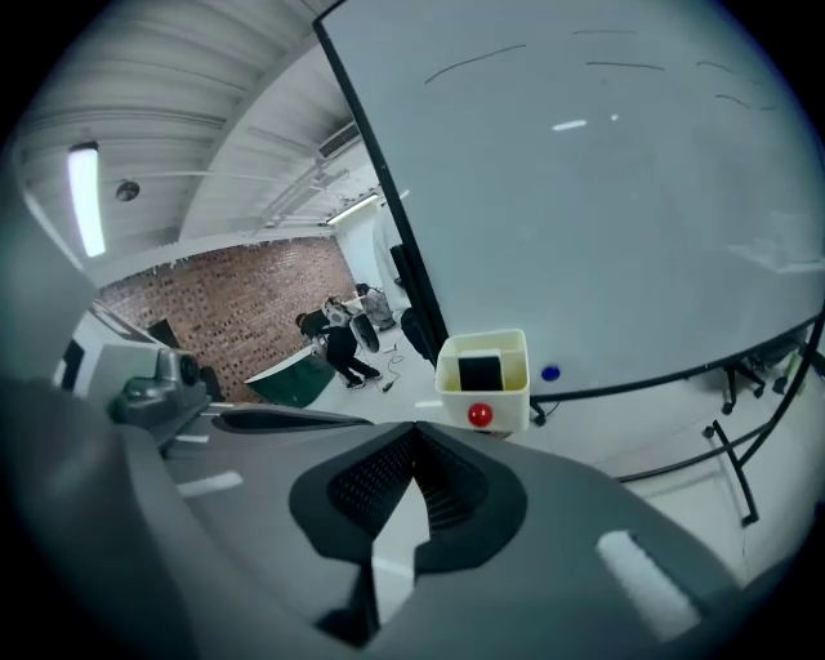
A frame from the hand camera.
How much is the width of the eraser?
5.2 cm

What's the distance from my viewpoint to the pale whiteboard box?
20.8 cm

